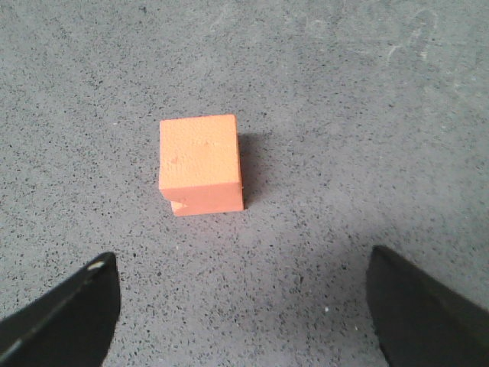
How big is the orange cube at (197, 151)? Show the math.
True size ≈ 8.2 cm
Edge pixels: (195, 117), (203, 213)
Apparent size = √((203 − 195)² + (213 − 117)²) = 96 px
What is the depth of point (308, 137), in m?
0.354
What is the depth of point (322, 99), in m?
0.372
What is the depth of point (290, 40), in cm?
40.7
